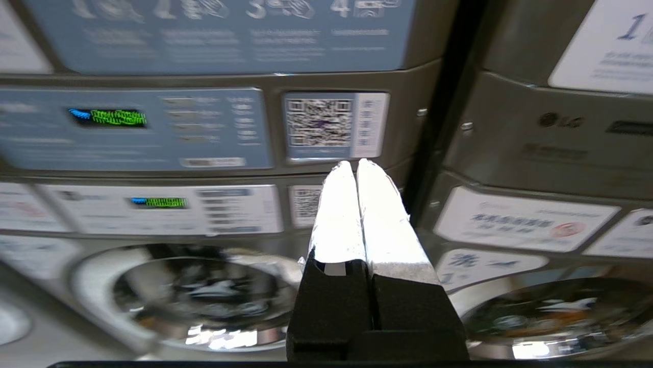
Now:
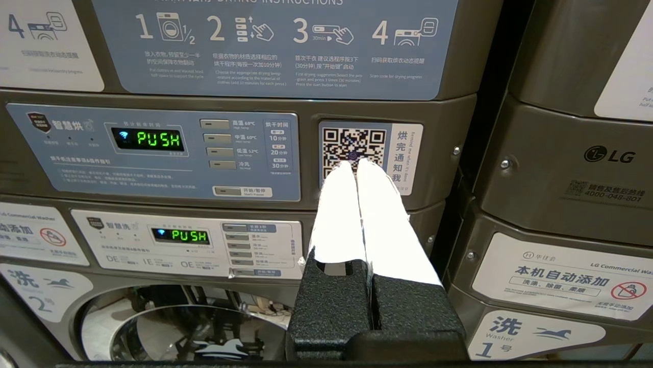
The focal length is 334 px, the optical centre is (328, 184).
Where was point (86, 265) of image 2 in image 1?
[67, 231]
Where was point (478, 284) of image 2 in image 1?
[440, 229]
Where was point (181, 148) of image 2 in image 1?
[144, 126]
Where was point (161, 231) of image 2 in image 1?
[137, 200]
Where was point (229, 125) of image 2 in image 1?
[193, 102]
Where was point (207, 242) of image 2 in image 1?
[184, 207]
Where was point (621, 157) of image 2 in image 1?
[569, 122]
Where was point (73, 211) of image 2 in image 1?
[43, 187]
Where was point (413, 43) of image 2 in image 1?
[375, 15]
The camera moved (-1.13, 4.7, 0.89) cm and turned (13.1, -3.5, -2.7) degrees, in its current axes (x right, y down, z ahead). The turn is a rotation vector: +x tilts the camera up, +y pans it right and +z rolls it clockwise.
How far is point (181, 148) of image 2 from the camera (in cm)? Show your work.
Same point in image 1: (144, 126)
Lens distortion: small
Corrected for the turn = (144, 126) rotated by (-13.1, 3.5, 2.7) degrees = (173, 196)
Parallax in y = 196 − 148 = 48 px
Pixels from centre = 196 − 184 = 12 px
Depth = (focal length × move down − pixels from centre × move ahead) ÷ parallax = (334 × 4.7 − 12 × 0.89) ÷ 48 = (1569.8 − 10.68) ÷ 48 = 1559.12 ÷ 48 = 32.5 cm
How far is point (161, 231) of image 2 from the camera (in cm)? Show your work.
Same point in image 1: (137, 200)
Lens distortion: small
Corrected for the turn = (137, 200) rotated by (-13.1, 3.5, 2.7) degrees = (155, 268)
Parallax in y = 268 − 231 = 37 px
Pixels from centre = 268 − 184 = 84 px
Depth = (focal length × move down − pixels from centre × move ahead) ÷ parallax = (334 × 4.7 − 84 × 0.89) ÷ 37 = (1569.8 − 74.76) ÷ 37 = 1495.04 ÷ 37 = 40.4 cm
